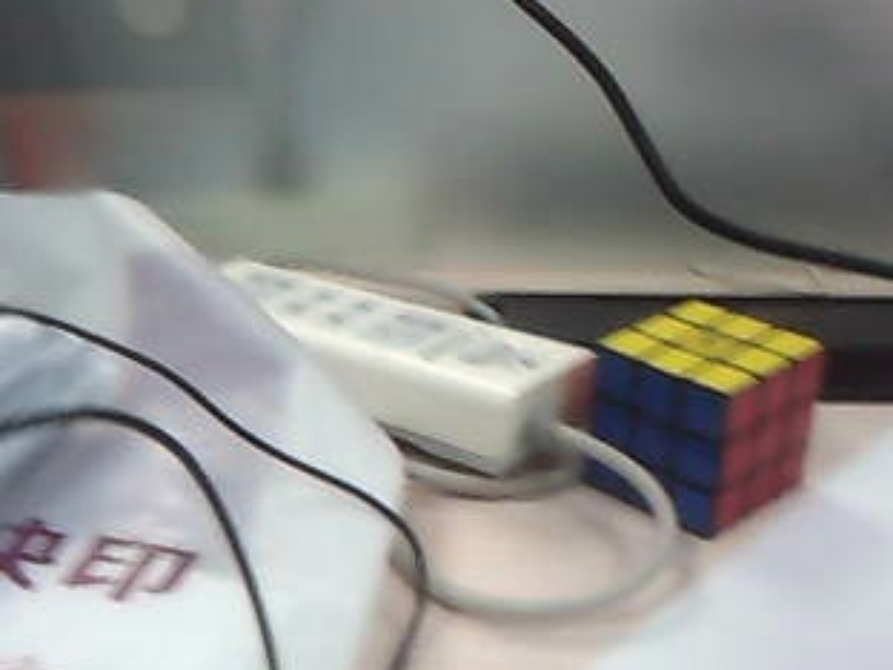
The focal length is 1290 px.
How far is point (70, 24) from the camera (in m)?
0.633
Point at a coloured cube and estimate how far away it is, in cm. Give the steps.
Pixel: (705, 390)
Edge pixels: (597, 396), (807, 440)
Size in the image = √((807 - 597)² + (440 - 396)²) = 215 px
Actual size ≈ 7.7 cm
Depth = focal length · actual size / size in the image = 1290 · 7.7 / 215 = 46.2 cm
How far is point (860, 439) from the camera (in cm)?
51.1
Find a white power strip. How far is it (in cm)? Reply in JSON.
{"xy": [459, 385], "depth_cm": 46.8}
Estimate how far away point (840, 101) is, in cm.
62.2
